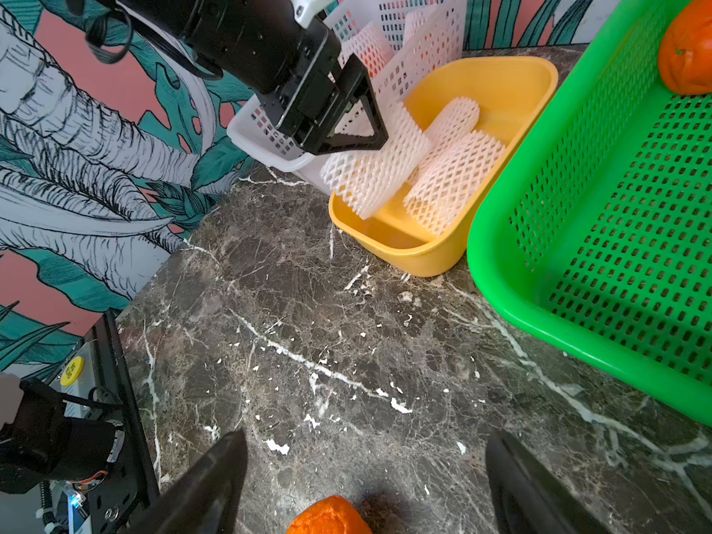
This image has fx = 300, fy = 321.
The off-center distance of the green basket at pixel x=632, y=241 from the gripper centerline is 21.5 cm right.
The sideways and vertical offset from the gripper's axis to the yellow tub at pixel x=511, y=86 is 16.1 cm right and 11.5 cm up.
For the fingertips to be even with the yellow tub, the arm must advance 32.4 cm.
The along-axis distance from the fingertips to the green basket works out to 16.6 cm.
